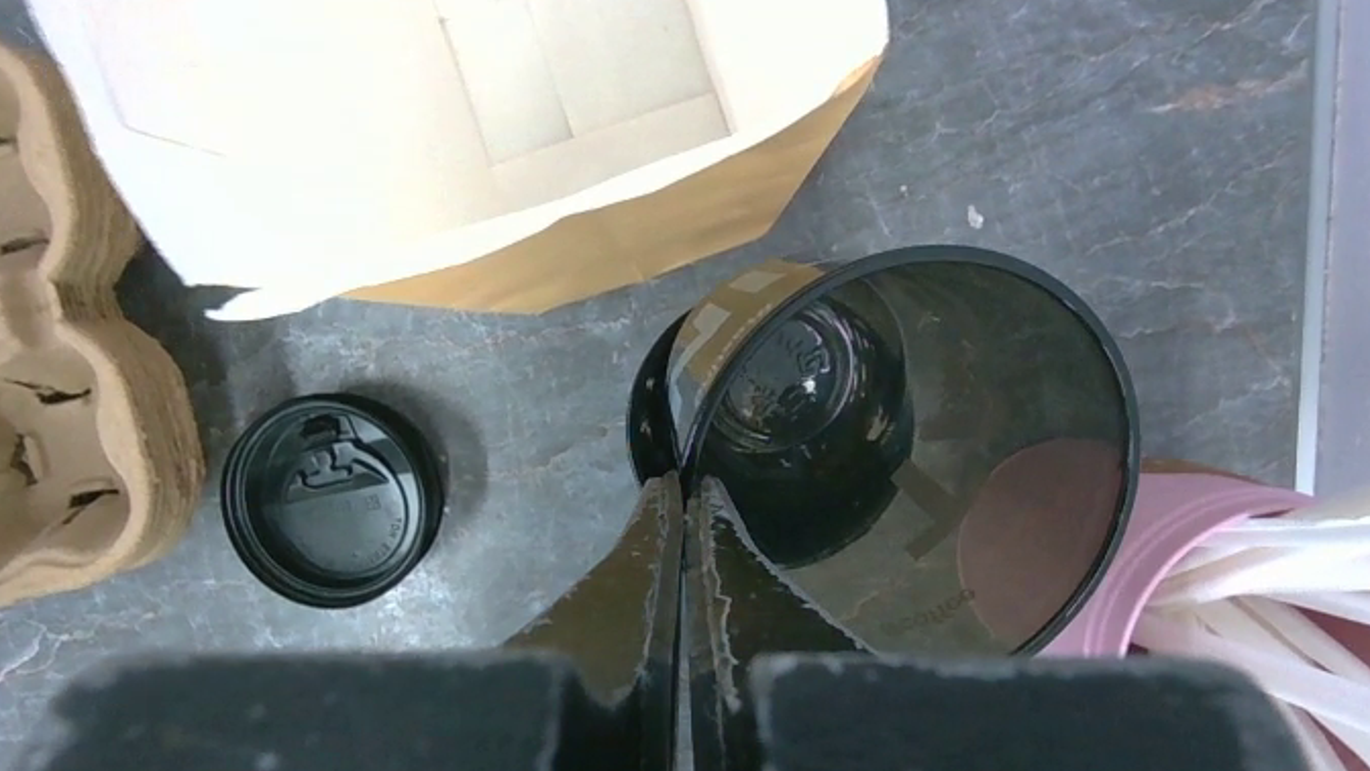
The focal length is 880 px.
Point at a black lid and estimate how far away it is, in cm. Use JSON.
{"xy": [329, 484], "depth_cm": 38.6}
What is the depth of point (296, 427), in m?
0.39
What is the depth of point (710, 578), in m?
0.10
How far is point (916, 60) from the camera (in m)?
0.39
